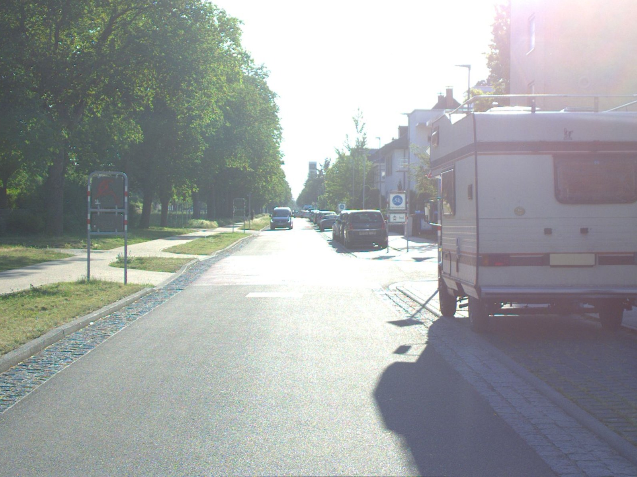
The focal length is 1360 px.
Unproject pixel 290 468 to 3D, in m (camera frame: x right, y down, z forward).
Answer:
(-0.16, 1.36, 8.14)

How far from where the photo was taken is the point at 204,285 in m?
28.0

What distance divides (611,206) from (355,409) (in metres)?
5.75

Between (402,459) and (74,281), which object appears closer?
(402,459)

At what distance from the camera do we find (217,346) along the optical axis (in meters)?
15.1

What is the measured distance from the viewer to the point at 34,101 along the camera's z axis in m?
39.4

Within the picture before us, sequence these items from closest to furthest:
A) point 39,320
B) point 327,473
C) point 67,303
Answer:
1. point 327,473
2. point 39,320
3. point 67,303

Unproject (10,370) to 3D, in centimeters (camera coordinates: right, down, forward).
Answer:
(-287, 122, 1271)

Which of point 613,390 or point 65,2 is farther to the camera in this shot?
point 65,2

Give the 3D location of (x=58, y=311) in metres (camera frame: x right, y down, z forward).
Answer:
(-3.70, 1.03, 19.48)

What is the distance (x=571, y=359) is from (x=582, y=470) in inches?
226

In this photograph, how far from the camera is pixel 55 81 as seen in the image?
4442 centimetres

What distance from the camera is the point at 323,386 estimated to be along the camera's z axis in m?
11.8

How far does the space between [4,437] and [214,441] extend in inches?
60.5

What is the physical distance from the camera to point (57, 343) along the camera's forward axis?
15.1 metres

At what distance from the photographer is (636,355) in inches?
561

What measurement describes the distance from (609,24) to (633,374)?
41304 millimetres

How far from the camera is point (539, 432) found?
9.77 m

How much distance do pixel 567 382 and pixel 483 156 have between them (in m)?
3.82

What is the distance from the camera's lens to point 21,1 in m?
48.6

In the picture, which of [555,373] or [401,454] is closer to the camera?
[401,454]

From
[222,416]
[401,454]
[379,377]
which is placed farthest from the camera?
[379,377]

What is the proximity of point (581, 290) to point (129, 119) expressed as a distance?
40.4m
